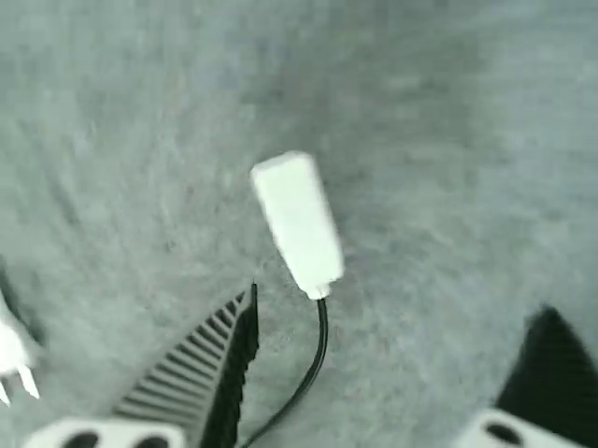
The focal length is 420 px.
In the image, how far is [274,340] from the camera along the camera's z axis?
0.176m

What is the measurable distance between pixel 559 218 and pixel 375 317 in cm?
7.7

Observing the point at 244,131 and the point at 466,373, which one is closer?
the point at 244,131

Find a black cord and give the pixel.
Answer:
[314,369]

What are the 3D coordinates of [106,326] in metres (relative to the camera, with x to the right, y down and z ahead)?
(-0.074, 0.043, 0.173)

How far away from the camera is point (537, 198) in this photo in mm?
153

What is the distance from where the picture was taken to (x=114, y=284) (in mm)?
167

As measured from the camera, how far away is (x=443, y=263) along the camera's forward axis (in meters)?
0.163

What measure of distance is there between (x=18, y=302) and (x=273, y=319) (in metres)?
0.101

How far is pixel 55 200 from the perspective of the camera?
156mm

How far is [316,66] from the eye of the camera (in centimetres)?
14.0

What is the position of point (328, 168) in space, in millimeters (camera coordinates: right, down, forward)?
(13, -18, 149)

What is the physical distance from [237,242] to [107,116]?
63 millimetres

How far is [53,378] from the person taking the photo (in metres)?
0.178

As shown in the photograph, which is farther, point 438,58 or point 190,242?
point 190,242

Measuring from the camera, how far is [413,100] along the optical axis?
5.49 inches

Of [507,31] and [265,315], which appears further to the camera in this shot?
[265,315]

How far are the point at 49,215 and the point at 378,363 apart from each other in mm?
143
